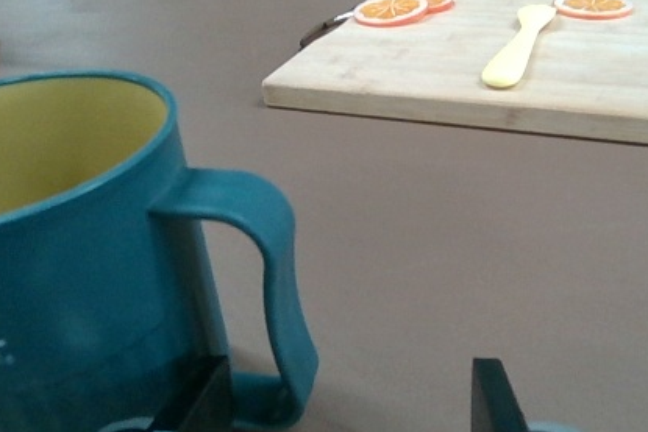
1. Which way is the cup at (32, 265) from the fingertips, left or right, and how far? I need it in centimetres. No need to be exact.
left by 6 cm
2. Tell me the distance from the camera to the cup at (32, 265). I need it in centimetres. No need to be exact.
about 11 cm
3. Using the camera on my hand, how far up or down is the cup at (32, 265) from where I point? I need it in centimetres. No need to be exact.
up by 5 cm
